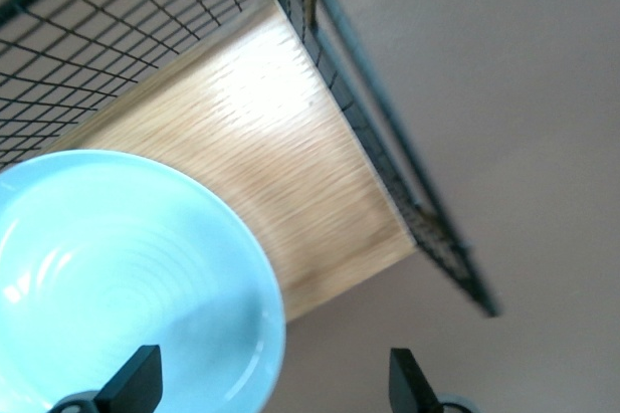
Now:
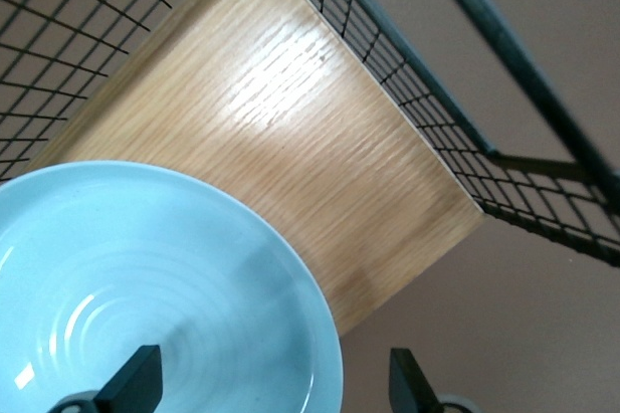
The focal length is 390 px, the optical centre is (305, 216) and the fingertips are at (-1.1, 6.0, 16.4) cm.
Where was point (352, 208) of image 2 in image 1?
[314, 223]
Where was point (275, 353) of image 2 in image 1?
[232, 325]
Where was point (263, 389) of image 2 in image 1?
[218, 354]
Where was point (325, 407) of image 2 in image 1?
[265, 373]
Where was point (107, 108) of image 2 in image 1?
[132, 107]
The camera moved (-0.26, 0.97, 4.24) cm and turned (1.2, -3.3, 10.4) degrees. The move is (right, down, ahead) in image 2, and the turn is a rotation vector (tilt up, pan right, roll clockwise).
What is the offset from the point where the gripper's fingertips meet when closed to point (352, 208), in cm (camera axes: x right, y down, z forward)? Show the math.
In image 1: (314, 223)
Lens distortion: small
Corrected for the turn = (314, 223) rotated by (-1.2, 3.3, -10.4) degrees = (338, 227)
Shift in y = 227 - 208 = 19 px
Pixels from centre = 227 - 216 = 11 px
Depth = (focal length * move down - pixels from centre * move ahead) / shift = (390 * 0.97 - 11 * 4.24) / 19 = (378.3 - 46.64) / 19 = 331.66 / 19 = 17.5 cm
Right of the camera = (x - centre x) * depth / focal length = (352 - 305) * 17.5 / 390 = 2.1 cm
Down from the camera = (y - centre y) * depth / focal length = (208 - 216) * 17.5 / 390 = -0.4 cm
From the fingertips = (right, down, depth) - fingertips = (2.1, -0.4, 17.5) - (-1.1, 6.0, 16.4) = (3.2, -6.4, 1.1) cm
Is that point where the fingertips would close? no
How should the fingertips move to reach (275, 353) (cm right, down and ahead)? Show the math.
In image 1: (232, 325)
Lens distortion: small, but the point shifts too little to triangulate reliably
Depth: about 17.6 cm
Right of the camera = (x - centre x) * depth / focal length = (275 - 305) * 17.6 / 390 = -1.4 cm
Down from the camera = (y - centre y) * depth / focal length = (353 - 216) * 17.6 / 390 = 6.2 cm
From the fingertips = (right, down, depth) - fingertips = (-1.4, 6.2, 17.6) - (-1.1, 6.0, 16.4) = (-0.3, 0.2, 1.2) cm
Is that point where the fingertips would close? maybe
